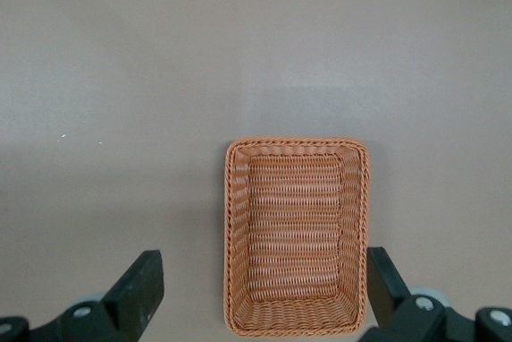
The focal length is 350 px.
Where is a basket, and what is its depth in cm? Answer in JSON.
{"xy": [297, 193], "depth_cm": 64.1}
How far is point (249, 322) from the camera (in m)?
0.602
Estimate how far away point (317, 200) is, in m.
0.642
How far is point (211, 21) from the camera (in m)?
0.634
